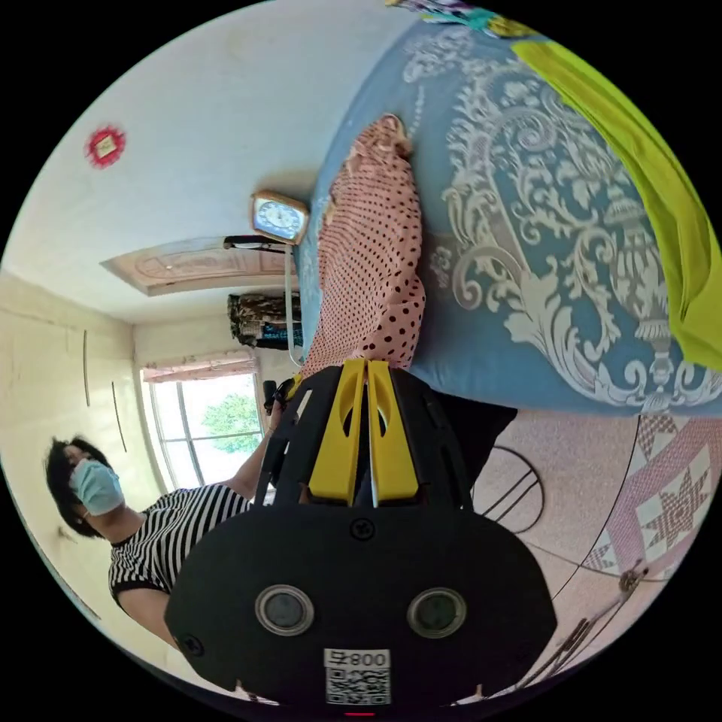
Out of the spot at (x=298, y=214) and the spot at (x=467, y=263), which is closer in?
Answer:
The spot at (x=467, y=263) is in front.
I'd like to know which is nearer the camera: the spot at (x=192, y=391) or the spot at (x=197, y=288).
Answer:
The spot at (x=197, y=288) is in front.
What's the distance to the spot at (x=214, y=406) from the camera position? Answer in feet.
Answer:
The depth is 9.4 ft.
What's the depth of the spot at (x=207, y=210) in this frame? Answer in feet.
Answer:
Roughly 2.5 ft.
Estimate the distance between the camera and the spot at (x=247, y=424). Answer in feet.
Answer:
10.1 ft or so.
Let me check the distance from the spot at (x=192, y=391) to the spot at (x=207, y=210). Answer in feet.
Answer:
Close to 9.7 ft.
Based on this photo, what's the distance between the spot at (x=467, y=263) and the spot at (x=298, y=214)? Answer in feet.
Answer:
They're about 3.4 ft apart.
